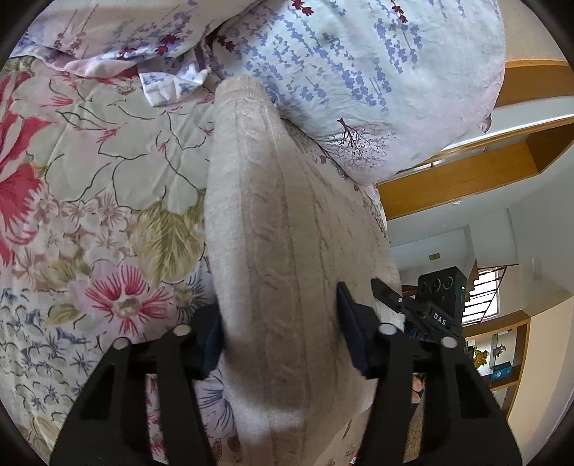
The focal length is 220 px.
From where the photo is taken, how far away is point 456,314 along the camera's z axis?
0.210m

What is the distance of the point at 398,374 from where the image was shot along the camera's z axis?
54 mm

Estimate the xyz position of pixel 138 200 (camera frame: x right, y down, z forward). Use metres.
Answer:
(-0.071, -0.016, 0.088)

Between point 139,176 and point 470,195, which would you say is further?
point 470,195

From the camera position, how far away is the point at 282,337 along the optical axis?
84 millimetres

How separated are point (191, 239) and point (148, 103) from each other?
92 millimetres

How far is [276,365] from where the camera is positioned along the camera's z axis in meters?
0.080

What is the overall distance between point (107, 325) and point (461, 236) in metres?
5.438

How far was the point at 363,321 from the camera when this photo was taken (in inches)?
3.42

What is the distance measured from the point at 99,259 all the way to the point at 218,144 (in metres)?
0.082

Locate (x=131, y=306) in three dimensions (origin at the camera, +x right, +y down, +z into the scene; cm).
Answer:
(-6.9, 3.2, 7.6)

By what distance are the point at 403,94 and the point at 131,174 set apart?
0.260 metres

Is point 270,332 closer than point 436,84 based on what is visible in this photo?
Yes

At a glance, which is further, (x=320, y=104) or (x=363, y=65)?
(x=320, y=104)

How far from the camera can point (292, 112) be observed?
204mm

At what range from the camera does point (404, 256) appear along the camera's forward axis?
4.797m

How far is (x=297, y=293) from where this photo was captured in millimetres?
92

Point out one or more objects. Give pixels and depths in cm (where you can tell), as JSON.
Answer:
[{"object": "cream knitted sweater", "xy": [287, 258]}, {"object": "flowery bedspread", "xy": [90, 186]}, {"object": "pillows", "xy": [359, 72], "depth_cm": 15.8}]
